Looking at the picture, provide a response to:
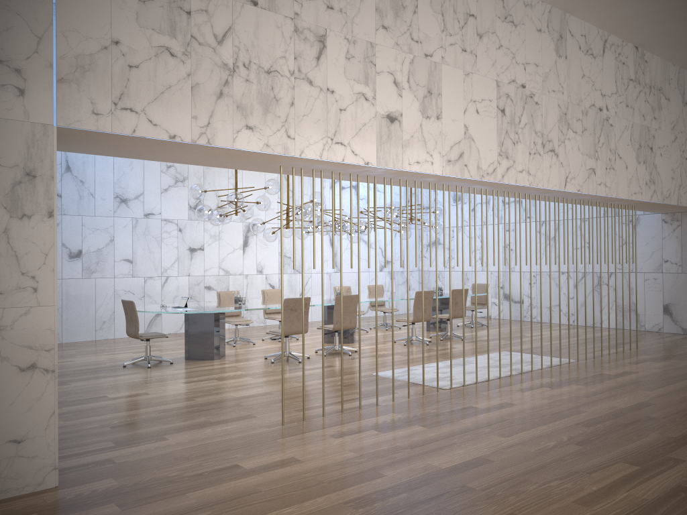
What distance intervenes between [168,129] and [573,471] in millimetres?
3979

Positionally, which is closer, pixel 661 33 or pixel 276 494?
pixel 276 494

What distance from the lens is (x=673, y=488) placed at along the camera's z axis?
13.1 feet

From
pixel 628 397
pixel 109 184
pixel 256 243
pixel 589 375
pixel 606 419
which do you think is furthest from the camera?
pixel 256 243

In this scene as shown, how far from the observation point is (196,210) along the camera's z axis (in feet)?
31.5

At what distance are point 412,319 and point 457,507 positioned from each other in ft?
23.6

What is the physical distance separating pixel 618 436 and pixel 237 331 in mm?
7500

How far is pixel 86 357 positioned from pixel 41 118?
6689mm

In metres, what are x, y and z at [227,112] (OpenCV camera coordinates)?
(-0.97, -1.21, 4.96)

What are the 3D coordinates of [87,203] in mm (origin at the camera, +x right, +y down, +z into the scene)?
(-5120, -1080, 11901)

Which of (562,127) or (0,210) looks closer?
(0,210)

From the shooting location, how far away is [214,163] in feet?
19.0

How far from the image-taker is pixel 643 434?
520cm

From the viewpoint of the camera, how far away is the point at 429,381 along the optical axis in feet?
24.6

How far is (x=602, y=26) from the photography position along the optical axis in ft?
29.0

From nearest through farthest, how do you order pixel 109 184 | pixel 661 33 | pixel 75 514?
1. pixel 75 514
2. pixel 661 33
3. pixel 109 184

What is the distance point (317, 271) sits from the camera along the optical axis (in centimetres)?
1550

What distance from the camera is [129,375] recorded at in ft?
26.7

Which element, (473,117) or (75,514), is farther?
(473,117)

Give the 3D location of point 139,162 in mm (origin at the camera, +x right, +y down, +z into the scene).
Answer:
(-4305, -2007, 12578)

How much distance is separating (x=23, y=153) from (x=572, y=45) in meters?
7.35

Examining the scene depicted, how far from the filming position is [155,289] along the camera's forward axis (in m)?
12.8

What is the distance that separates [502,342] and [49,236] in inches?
348
